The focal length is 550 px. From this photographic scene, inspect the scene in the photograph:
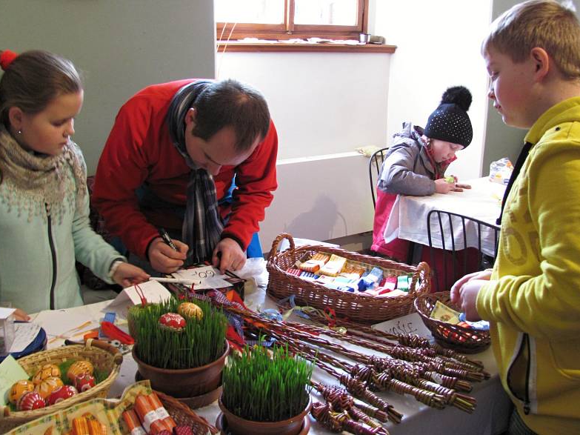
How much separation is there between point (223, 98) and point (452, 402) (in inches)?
38.1

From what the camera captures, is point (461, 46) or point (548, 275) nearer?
point (548, 275)

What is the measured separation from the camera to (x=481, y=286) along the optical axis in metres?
1.14

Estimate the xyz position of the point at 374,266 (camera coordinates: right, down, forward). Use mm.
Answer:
(273, 158, 1779)

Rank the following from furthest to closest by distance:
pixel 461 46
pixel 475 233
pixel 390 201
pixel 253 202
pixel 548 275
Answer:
pixel 461 46 > pixel 390 201 > pixel 475 233 > pixel 253 202 > pixel 548 275

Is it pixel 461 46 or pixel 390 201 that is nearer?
pixel 390 201

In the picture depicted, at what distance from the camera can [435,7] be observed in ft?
13.2

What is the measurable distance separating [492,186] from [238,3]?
2.07 metres

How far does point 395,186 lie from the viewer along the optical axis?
308 cm

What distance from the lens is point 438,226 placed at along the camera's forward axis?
292 centimetres

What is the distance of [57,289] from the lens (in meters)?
1.63

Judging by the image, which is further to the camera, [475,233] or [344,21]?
[344,21]

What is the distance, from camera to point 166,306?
1205 millimetres

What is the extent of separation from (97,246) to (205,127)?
0.50 m

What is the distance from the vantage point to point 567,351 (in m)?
1.06

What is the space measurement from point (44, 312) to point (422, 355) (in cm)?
99

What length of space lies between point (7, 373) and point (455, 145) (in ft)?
8.60

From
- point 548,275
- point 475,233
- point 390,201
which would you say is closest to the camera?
point 548,275

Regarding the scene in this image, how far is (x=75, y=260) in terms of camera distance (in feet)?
5.59

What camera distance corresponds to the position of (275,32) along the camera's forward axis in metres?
3.92

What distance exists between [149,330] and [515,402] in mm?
781

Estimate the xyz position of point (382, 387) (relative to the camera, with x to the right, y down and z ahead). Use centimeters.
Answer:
(20, 36, 117)

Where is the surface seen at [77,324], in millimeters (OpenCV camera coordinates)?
(-552, 277, 1426)
